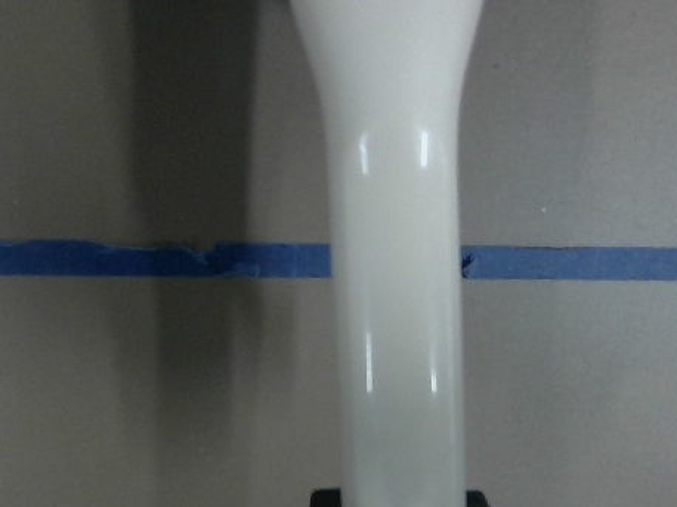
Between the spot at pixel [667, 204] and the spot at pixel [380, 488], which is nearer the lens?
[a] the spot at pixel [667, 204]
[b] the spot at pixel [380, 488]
b
